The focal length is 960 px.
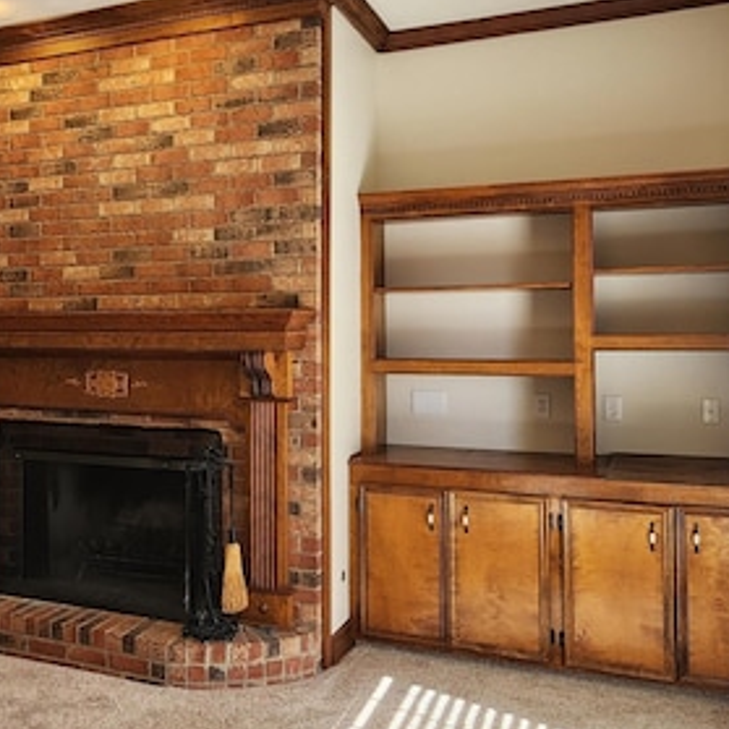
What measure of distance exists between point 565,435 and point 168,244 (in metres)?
1.98

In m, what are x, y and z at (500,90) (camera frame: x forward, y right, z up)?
(4.63, 0.61, 1.30)

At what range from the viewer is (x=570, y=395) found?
15.1 ft

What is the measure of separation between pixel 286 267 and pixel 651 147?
5.72ft

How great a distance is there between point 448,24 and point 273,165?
1242 mm

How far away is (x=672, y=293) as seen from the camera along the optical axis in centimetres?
450

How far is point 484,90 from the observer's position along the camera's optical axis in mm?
4649

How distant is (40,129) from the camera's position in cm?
435

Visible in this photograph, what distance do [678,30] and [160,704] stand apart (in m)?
3.55

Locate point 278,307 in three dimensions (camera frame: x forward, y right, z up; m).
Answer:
(3.99, -0.37, 0.24)

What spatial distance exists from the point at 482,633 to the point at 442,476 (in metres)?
0.67

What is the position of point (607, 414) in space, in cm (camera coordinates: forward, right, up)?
(458, 104, -21)

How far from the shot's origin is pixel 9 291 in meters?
4.44

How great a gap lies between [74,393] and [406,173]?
192cm

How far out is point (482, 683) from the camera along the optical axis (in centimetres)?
405

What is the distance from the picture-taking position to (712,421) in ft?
14.7

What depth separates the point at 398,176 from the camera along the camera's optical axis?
4.77 m

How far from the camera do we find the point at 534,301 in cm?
460
